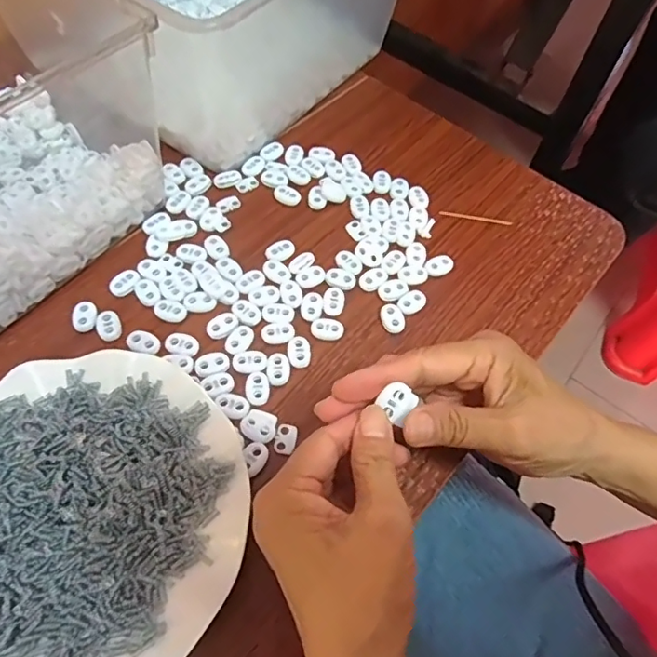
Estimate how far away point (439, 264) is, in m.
0.401
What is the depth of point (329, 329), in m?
0.366
